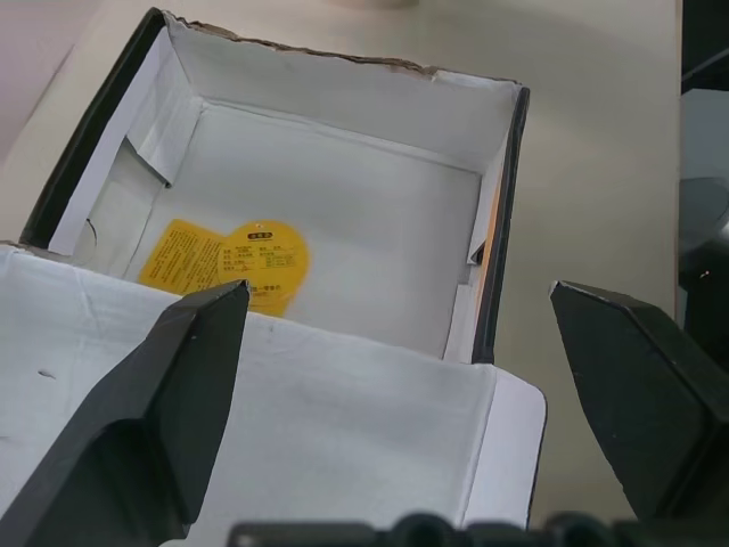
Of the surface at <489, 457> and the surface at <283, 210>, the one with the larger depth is the surface at <283, 210>.
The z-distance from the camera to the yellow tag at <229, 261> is 23 cm.
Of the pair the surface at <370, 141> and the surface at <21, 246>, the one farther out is the surface at <370, 141>.
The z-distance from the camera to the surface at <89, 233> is 21 cm.
